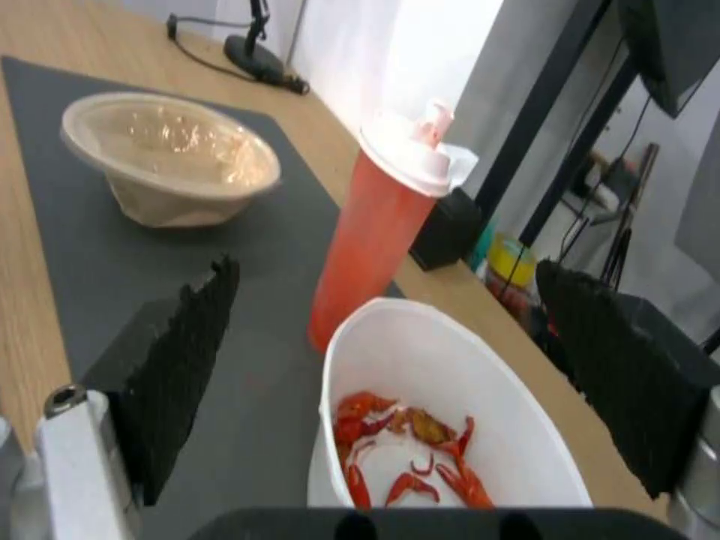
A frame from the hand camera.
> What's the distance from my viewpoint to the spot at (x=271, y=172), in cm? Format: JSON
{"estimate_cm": 44.7}
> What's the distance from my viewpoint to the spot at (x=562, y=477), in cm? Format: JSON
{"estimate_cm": 30.3}
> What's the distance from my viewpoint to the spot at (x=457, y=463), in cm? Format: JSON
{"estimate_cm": 36.8}
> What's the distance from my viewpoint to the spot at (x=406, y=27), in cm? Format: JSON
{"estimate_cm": 79.7}
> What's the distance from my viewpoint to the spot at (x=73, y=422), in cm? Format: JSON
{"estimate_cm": 6.2}
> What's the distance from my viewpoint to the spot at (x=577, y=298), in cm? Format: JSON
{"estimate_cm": 10.3}
